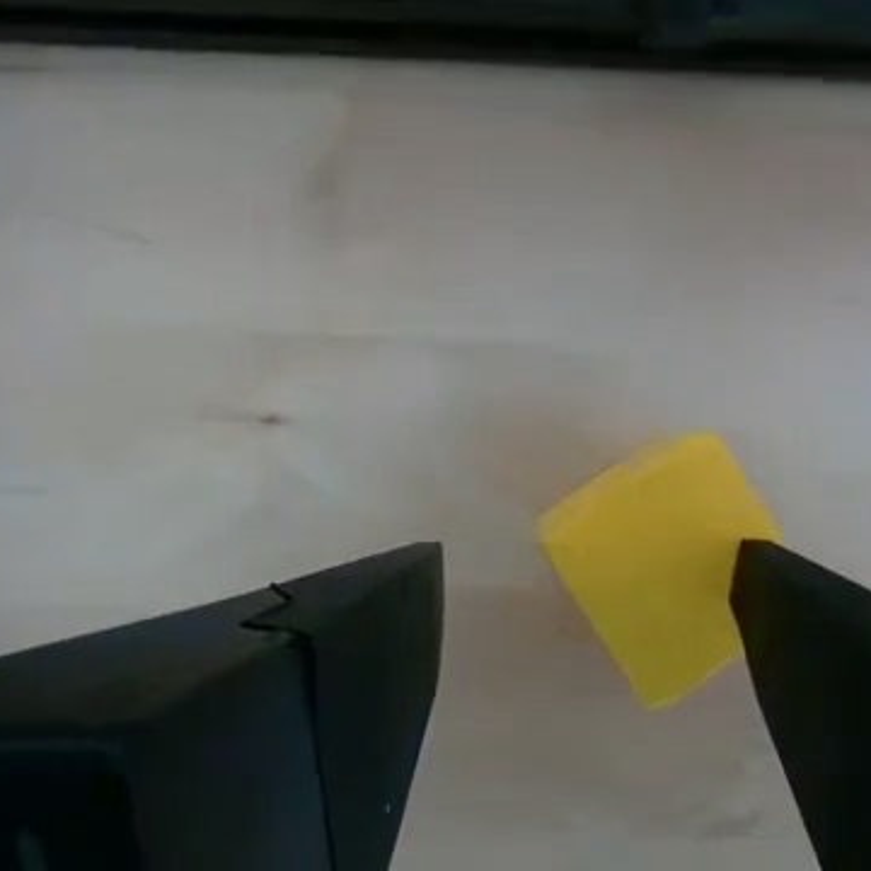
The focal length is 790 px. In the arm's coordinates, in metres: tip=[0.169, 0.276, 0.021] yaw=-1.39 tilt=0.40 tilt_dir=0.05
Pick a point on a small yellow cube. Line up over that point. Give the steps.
Small yellow cube: pixel (647, 593)
Spot straight below the gripper: (586, 574)
Gap right in the image ≈ 0.009 m
Gap up in the image ≈ -0.003 m
Image right, in the arm's axes = (cos(yaw), sin(yaw)) = (cos(-1.39), sin(-1.39)) = (0.180, -0.984)
Image up, in the arm's axes = (-sin(yaw), cos(yaw)) = (0.984, 0.180)
Move = gap right × image right + gap up × image up = 0.009 × (0.180, -0.984) + (-0.003) × (0.984, 0.180) = (-0.001, -0.009) m
New position = tip + move = (0.169, 0.276) + (-0.001, -0.009) = (0.168, 0.267) m
Length of the move = √((-0.001)² + (-0.009)²) = 0.009 m
Lined up to begin with (within 0.02 m)? 0.009 < 0.02, so yes
